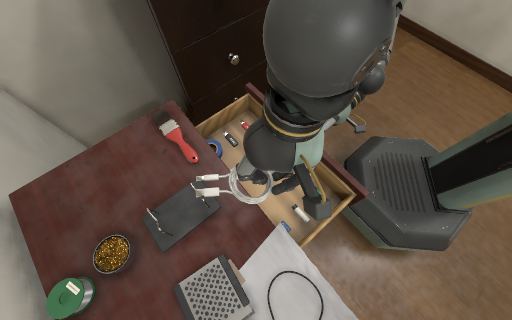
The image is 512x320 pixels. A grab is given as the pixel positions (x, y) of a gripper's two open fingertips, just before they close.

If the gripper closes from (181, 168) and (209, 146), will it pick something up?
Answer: No

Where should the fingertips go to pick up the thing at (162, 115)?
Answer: [[152, 131], [188, 133]]

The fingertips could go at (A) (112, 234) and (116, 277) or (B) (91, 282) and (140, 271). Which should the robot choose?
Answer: A

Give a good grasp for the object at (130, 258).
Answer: [[109, 280], [124, 230]]

